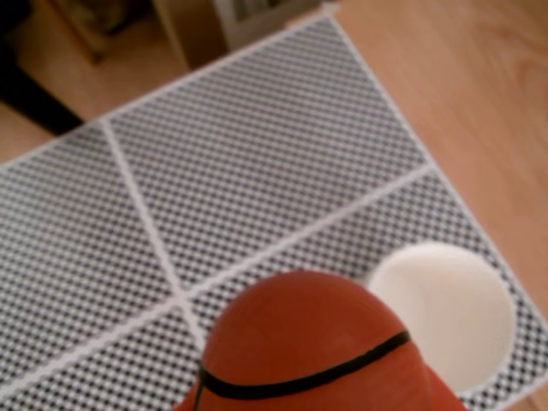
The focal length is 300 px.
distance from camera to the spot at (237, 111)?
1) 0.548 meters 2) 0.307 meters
2
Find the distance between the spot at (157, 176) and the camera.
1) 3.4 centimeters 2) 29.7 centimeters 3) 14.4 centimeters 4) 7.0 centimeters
2
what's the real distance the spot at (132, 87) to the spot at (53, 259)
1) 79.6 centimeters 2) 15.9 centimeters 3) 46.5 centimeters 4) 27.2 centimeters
1
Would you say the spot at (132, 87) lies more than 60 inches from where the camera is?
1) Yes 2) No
2
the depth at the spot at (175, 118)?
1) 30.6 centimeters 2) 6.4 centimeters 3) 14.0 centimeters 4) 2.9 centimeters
1
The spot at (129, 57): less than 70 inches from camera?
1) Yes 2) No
1
